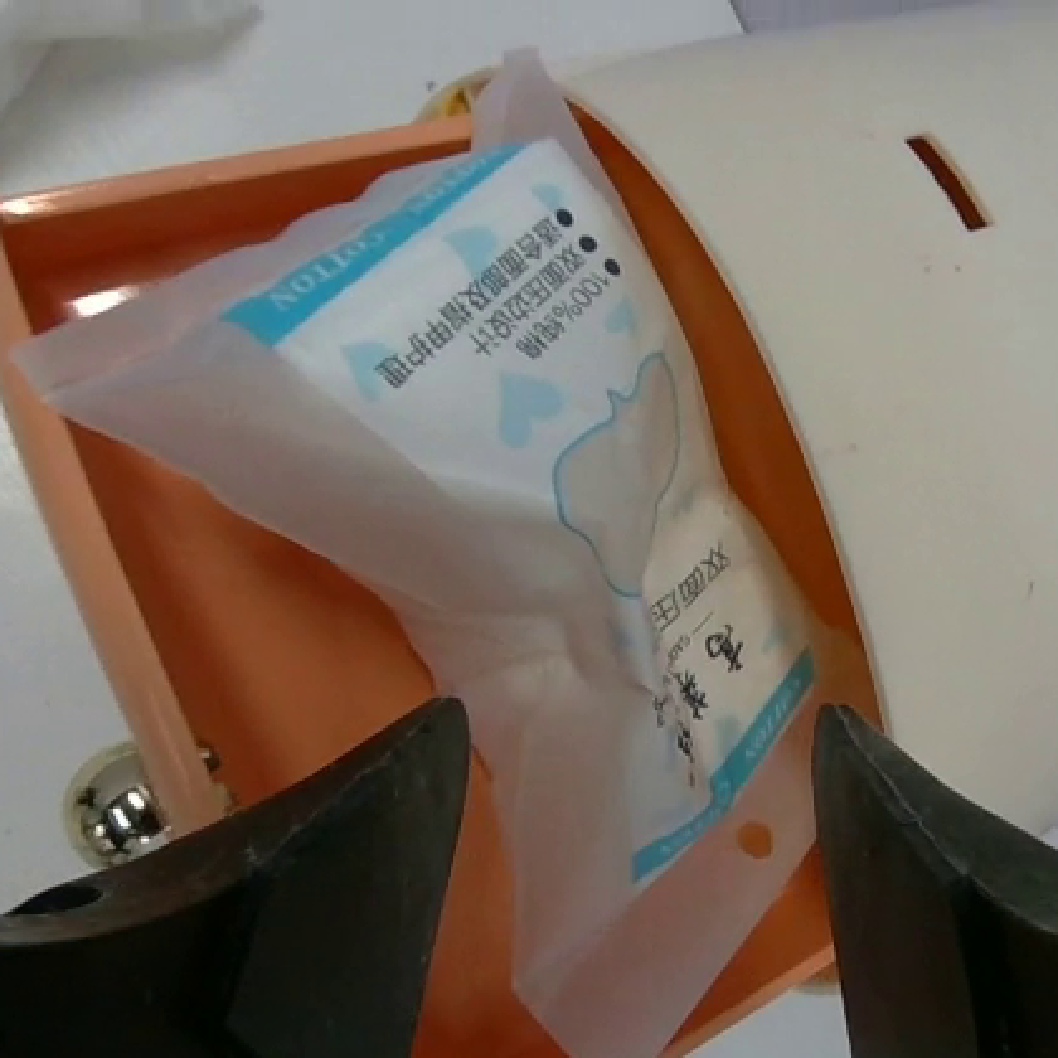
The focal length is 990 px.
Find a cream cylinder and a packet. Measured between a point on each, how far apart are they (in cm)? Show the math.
Cream cylinder: at (1023, 245), depth ≈ 18.5 cm
Packet: at (437, 384), depth ≈ 13.9 cm
Difference across the image ≈ 10.5 cm
Depth difference = 18.5 - 13.9 = 4.6 cm
Total distance = √(difference across the image² + depth difference²) = √(10.5² + 4.6²) = 11.5 cm
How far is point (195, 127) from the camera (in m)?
0.336
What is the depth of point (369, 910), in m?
0.104
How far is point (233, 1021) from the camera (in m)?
0.072
